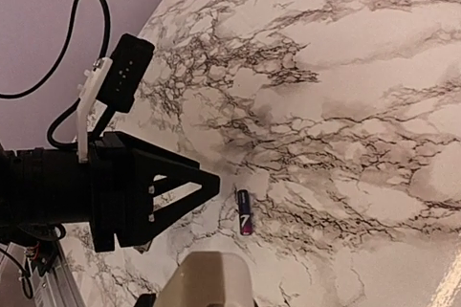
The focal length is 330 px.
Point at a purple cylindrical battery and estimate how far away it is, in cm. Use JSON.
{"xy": [246, 228], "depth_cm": 27.9}
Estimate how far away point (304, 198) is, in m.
0.258
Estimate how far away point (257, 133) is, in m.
0.333
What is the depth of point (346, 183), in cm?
23.6
